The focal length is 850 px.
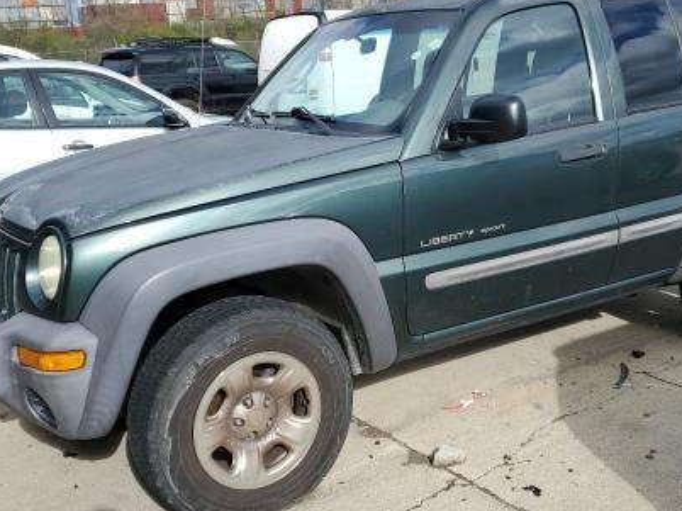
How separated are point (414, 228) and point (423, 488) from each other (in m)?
1.03

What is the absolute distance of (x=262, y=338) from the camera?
304 cm

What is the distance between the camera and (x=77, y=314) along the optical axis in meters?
2.94

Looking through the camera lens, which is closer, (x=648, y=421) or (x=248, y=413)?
(x=248, y=413)

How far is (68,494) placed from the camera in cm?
351

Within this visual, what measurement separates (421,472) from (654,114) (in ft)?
6.48

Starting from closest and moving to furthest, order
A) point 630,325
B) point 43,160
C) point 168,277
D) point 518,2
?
1. point 168,277
2. point 518,2
3. point 630,325
4. point 43,160

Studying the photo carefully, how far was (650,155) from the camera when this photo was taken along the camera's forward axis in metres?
3.89

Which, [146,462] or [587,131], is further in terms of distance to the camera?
[587,131]

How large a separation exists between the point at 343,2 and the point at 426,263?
4371 cm

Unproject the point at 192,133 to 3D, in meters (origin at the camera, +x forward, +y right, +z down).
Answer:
(4.18, -0.72, -0.59)

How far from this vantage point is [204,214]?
9.96 ft

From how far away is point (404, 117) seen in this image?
3.45 metres

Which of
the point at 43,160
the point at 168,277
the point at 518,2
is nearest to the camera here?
the point at 168,277

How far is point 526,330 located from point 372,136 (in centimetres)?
198

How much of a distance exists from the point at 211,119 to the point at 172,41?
9673 mm

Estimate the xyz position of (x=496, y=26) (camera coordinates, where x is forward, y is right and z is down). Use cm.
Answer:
(364, 67, -100)

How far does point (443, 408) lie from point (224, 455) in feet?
4.02

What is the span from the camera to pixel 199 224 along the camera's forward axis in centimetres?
302

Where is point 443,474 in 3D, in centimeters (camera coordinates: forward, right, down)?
(346, 42, 89)

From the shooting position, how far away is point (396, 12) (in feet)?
13.5

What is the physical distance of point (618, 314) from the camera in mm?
5125

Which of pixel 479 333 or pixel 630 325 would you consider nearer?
pixel 479 333
